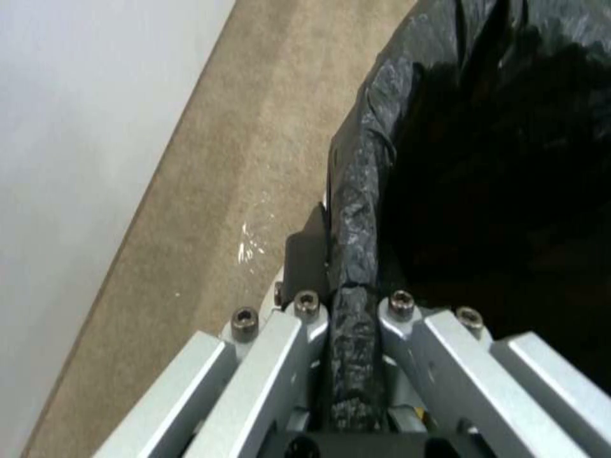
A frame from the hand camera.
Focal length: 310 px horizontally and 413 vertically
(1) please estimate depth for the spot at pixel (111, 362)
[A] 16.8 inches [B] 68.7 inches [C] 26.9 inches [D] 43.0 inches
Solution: A
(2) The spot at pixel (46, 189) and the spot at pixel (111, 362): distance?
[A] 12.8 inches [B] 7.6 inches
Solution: B
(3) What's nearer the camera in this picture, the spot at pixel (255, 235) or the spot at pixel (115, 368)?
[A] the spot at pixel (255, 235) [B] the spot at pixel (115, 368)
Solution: B
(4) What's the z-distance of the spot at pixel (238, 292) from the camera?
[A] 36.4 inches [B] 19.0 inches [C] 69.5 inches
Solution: B
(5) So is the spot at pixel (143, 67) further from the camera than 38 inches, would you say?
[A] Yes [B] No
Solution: B
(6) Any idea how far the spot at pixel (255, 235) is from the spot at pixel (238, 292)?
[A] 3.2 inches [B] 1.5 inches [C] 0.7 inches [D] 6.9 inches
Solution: A
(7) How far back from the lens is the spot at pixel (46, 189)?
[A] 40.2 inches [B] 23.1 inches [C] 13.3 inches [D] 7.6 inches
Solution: C
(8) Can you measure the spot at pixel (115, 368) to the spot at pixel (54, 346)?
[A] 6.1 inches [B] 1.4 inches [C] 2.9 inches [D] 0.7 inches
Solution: C
